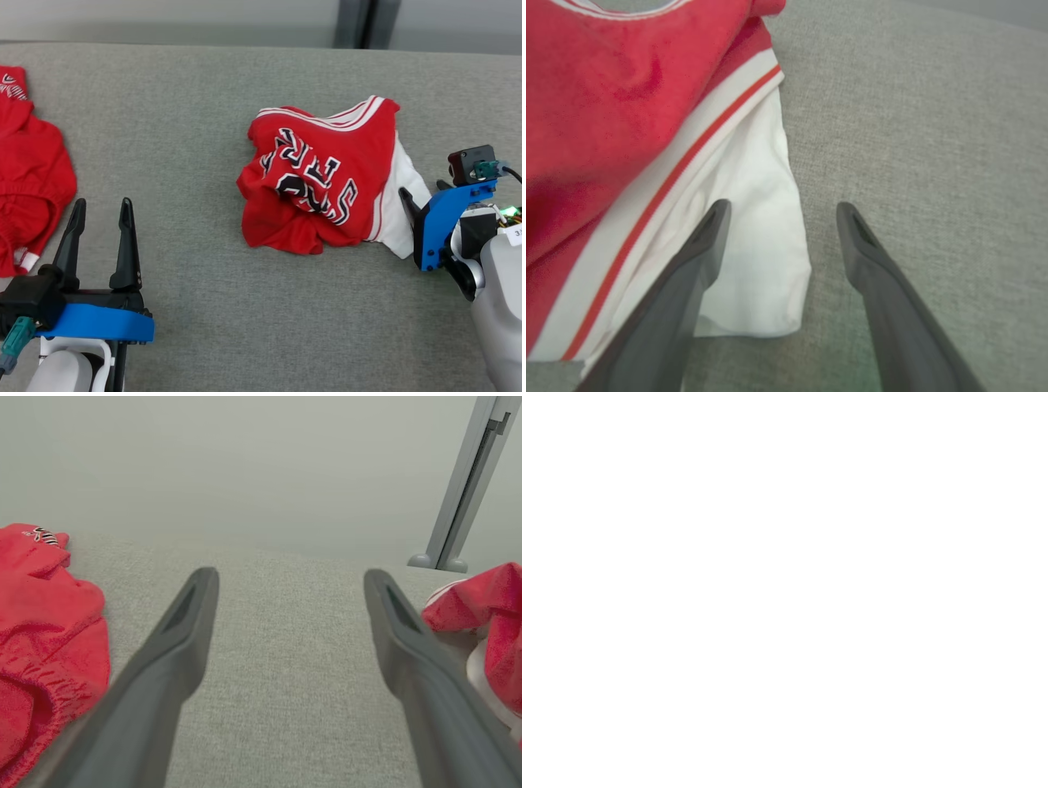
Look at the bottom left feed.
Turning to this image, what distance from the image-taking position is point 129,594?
0.321 metres

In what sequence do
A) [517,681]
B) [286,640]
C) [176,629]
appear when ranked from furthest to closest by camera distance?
[286,640] → [517,681] → [176,629]

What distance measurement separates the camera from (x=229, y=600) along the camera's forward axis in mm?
319

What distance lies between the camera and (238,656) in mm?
264

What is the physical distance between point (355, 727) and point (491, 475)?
566 millimetres

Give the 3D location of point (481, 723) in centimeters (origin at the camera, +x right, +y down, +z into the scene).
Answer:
(3.6, 2.2, 6.2)

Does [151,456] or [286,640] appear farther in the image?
[151,456]

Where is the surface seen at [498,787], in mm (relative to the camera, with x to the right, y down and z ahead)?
(34, 28, 54)

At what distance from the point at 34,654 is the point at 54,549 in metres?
0.126

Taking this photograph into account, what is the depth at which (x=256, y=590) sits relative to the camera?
0.334 metres

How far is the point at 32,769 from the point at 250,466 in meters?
0.533

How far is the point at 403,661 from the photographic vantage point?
3.02 inches

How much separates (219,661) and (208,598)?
170 mm

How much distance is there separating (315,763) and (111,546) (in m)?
0.289

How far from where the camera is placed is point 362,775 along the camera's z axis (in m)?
0.201

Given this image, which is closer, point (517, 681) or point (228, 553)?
point (517, 681)

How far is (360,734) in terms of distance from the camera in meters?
0.219

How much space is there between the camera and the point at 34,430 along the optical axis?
0.644 m

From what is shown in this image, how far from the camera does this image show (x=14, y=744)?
0.182 meters

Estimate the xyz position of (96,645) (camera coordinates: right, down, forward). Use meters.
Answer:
(-0.099, 0.032, 0.251)

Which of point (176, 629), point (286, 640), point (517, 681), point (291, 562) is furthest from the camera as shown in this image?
point (291, 562)

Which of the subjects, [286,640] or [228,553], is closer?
[286,640]

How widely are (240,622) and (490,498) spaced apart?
1.805 ft
